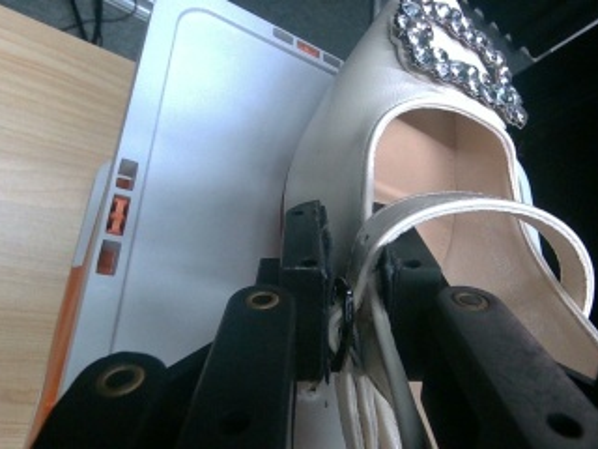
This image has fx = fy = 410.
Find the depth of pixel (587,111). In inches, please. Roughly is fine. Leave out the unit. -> 42
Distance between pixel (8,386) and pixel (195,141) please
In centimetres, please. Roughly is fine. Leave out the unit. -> 19
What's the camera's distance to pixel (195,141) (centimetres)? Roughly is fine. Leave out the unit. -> 14
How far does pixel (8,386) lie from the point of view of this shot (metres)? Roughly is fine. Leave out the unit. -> 0.23
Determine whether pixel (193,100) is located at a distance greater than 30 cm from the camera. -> No.
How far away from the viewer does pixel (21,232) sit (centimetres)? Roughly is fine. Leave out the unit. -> 25
